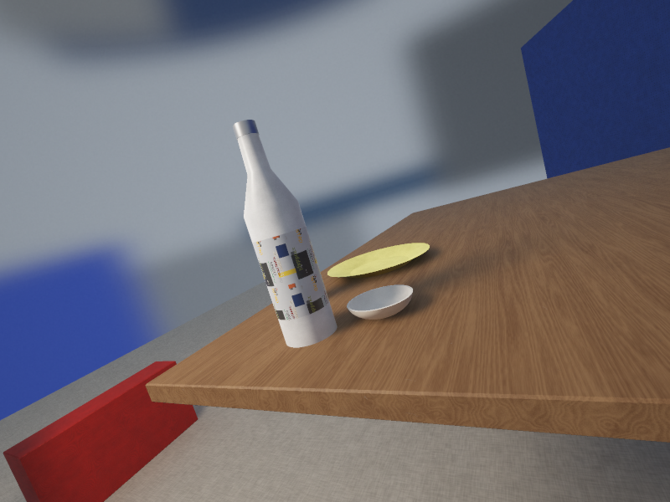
> What's the depth of the bowl at (380, 301) in this frame?
Approximately 48.5 cm
> Compared with the bottle at (283, 248), is the plate at (378, 261) closer to the camera?
No
> What is the distance between the camera and the point at (378, 262)?
Approximately 78.3 cm
> Can you measure the plate at (378, 261) to the bowl at (380, 301)?
Approximately 31.1 cm
> Out of the point at (300, 248) and the point at (56, 452), which one is the farther away?
The point at (56, 452)
> What's the z-distance of the point at (658, 165) from the camera?
Approximately 98.6 cm
> Report the depth value at the point at (517, 350).
Approximately 27.5 cm
> I'm trying to figure out if the point at (569, 267) or the point at (340, 270) is closer to the camera. Which?
The point at (569, 267)
